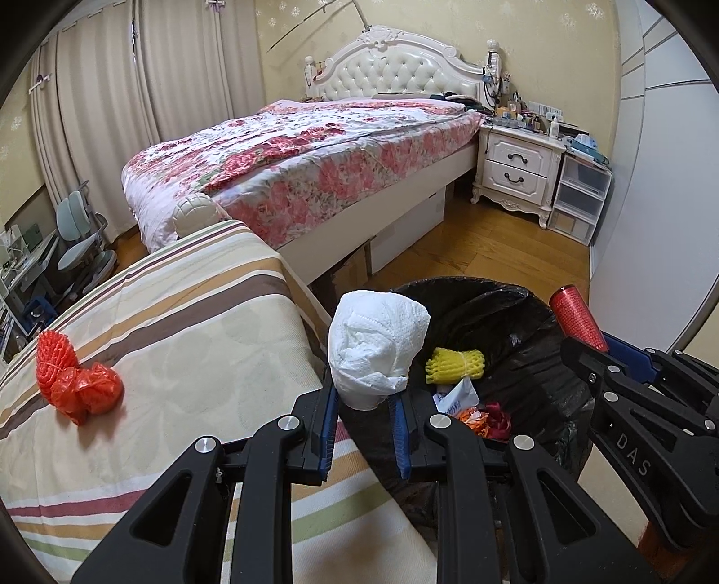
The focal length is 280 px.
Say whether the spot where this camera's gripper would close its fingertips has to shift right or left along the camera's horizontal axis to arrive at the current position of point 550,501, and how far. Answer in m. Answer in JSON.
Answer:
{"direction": "right", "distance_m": 0.050}

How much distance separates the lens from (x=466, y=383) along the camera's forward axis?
311mm

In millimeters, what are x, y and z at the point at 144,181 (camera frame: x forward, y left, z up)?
(723, 832, 459)

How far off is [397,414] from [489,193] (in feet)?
5.83

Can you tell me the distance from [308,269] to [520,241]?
45.93 inches

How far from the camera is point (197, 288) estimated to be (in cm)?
22.7

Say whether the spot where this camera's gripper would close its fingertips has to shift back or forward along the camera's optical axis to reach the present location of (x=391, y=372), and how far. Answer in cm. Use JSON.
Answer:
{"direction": "back", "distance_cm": 4.0}

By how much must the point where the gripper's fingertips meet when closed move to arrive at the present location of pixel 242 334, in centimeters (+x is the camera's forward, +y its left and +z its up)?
(5.4, 8.6, 1.2)

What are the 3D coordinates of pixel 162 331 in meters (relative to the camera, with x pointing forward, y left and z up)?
(0.190, 0.172, -0.025)

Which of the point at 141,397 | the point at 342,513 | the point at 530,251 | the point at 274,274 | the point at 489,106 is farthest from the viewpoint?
the point at 489,106

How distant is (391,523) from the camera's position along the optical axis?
0.10m

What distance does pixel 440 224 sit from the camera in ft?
4.72

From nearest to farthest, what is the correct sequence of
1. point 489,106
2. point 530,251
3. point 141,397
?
point 141,397
point 530,251
point 489,106

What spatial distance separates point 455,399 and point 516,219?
62.25 inches

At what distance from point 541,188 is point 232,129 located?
195.4 centimetres

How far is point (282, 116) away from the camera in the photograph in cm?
151.9

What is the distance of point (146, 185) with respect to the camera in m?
0.67

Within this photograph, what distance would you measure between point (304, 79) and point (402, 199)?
2364 mm

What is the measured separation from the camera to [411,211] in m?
1.16

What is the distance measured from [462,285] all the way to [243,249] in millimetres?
251

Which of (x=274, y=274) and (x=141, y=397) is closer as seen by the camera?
(x=141, y=397)

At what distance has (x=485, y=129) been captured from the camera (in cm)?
123.7

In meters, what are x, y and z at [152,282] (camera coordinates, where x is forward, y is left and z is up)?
(0.244, 0.237, 0.022)

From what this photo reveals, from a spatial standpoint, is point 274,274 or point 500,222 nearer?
point 274,274

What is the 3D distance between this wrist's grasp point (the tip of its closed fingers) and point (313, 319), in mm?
199

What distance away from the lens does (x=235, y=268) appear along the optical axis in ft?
0.80

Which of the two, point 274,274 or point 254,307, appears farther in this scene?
point 274,274
